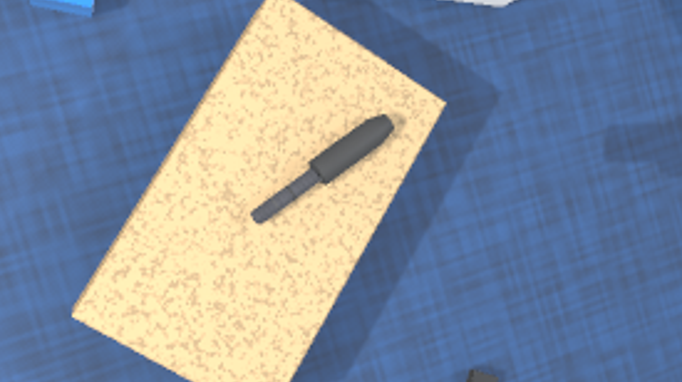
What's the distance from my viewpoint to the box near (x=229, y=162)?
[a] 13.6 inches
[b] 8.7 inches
a
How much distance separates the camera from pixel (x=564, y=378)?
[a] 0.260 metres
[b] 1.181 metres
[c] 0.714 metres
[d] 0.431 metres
d
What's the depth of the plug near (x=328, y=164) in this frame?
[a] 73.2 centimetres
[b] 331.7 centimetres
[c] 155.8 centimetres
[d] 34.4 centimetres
d
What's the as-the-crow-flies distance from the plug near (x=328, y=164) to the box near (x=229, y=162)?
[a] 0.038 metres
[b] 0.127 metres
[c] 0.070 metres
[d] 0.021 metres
a
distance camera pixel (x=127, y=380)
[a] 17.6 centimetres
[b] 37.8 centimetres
b
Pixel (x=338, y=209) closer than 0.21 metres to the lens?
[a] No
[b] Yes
a
